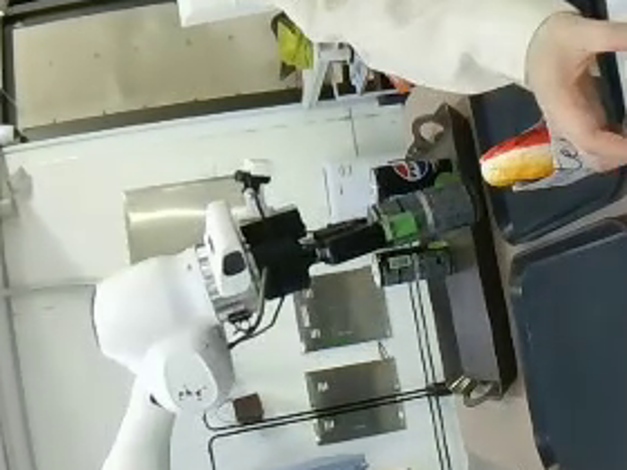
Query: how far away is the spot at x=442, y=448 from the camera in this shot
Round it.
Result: 4.8 m
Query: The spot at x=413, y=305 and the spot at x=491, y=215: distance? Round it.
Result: 3.9 m
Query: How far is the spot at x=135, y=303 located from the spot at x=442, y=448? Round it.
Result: 4.2 m
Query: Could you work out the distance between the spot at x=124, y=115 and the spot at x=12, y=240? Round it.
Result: 1.0 m
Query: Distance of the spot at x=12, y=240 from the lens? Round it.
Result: 4.7 m
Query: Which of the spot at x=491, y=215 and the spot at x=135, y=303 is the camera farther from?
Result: The spot at x=491, y=215
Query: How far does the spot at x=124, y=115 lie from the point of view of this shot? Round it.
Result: 4.8 m
